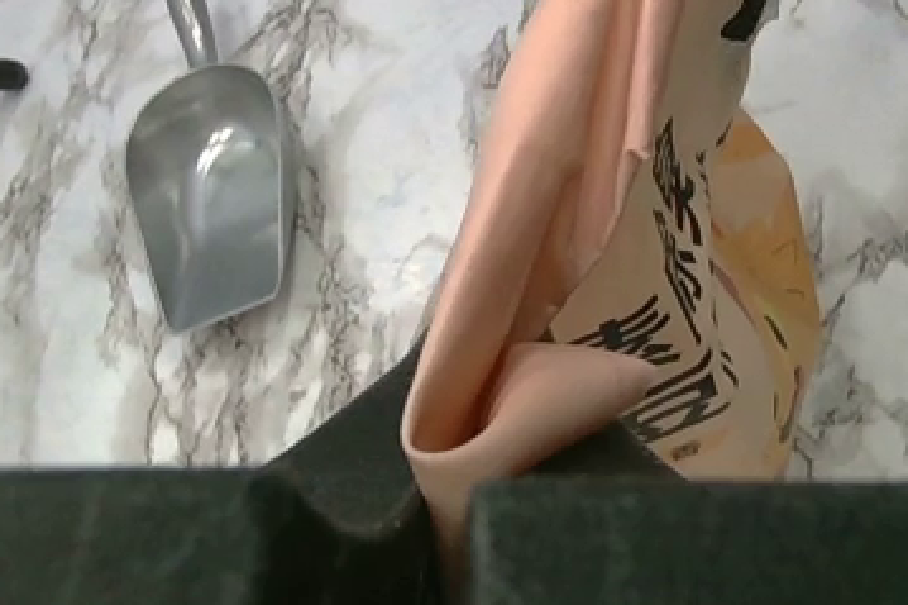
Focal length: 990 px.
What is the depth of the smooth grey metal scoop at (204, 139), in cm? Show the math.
Actual span ≈ 7.5 cm
Edge pixels: (128, 149), (287, 129)
Span in pixels = √((287 - 128)² + (149 - 129)²) = 160 px
Depth = focal length · actual span / span in pixels = 990 · 7.5 / 160 = 46.4 cm
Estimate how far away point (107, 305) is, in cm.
47.8
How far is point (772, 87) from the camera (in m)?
0.444
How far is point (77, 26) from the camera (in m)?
0.600
